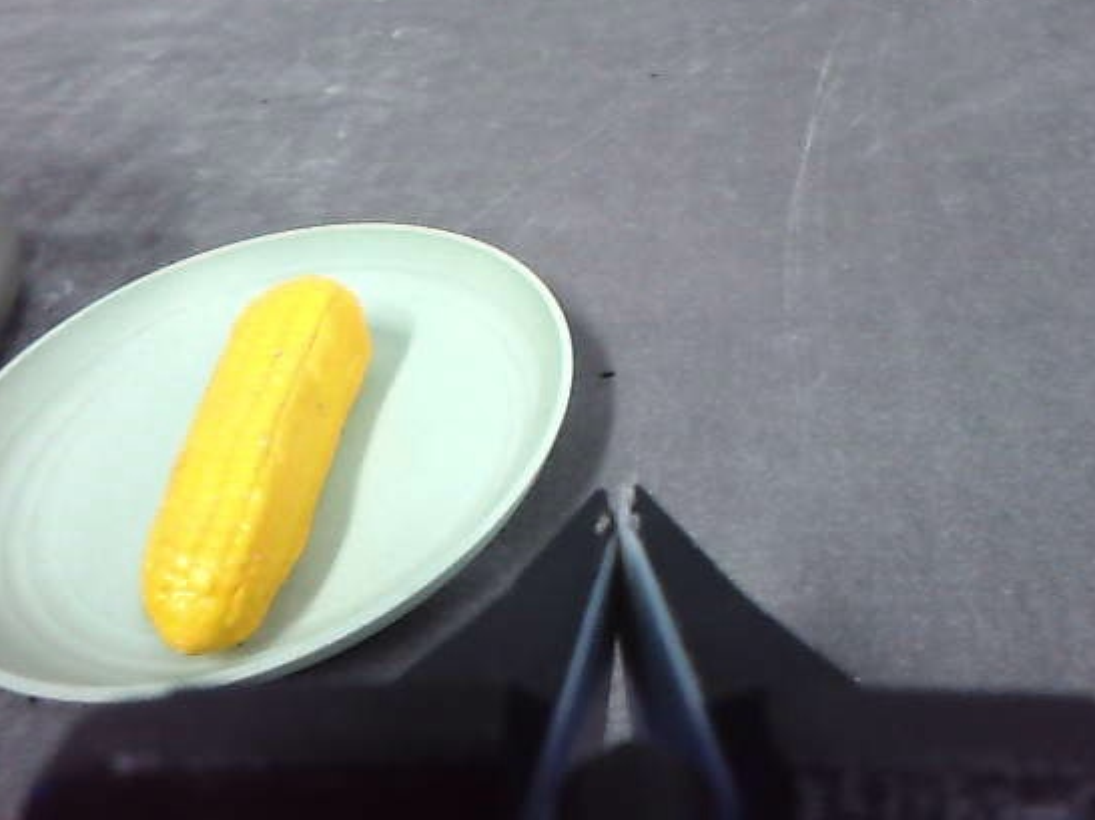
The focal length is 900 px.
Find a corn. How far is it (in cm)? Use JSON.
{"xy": [231, 528], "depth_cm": 23.3}
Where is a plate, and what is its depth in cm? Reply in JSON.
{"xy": [75, 430], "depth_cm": 31.0}
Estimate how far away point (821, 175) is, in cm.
40.1
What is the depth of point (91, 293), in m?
0.39
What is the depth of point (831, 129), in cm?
43.3
